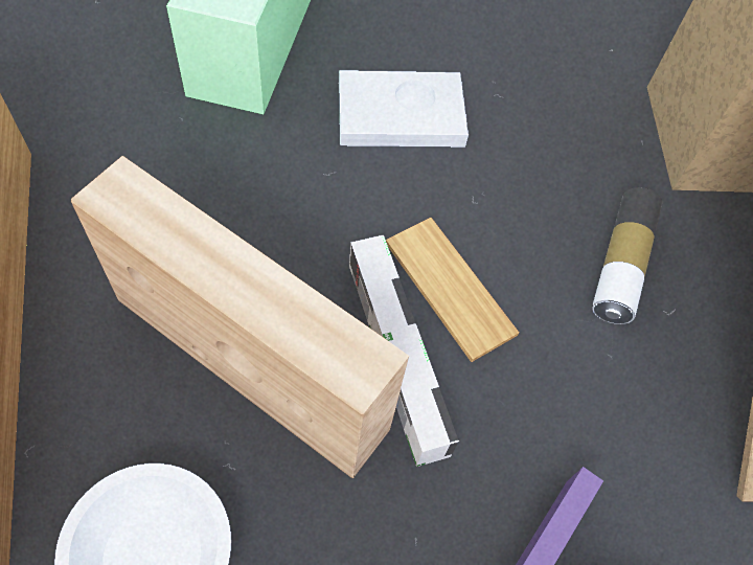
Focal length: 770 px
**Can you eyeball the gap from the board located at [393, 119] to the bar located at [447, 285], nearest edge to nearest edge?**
~44 mm

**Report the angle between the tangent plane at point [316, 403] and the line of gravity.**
~0 deg

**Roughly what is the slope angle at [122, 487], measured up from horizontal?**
~73 deg

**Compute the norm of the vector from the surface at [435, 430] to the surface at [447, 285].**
~75 mm

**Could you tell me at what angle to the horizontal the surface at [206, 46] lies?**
~90 deg

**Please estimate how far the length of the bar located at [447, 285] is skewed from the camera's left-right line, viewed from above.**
~58 deg

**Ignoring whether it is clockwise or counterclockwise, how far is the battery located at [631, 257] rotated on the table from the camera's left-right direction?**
~69 deg

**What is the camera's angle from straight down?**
~29 deg

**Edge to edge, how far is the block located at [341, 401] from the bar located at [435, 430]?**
~6 mm

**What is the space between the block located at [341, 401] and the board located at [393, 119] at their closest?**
~102 mm

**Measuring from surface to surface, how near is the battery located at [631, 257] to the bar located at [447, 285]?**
~35 mm

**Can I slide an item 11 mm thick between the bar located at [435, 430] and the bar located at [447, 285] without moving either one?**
no

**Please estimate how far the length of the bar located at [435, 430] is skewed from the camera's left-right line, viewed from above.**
~73 deg

